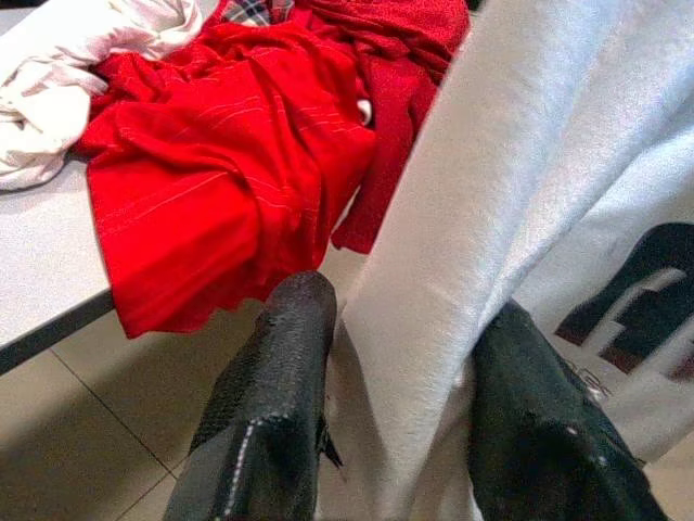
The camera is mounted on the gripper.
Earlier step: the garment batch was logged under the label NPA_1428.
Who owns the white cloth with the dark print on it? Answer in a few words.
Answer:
Can't tell from the photo.
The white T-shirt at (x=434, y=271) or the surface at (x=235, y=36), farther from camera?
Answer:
The surface at (x=235, y=36)
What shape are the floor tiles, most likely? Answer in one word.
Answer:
Square
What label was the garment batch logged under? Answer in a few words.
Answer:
NPA_1428
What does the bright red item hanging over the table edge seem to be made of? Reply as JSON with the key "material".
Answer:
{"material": "fabric"}
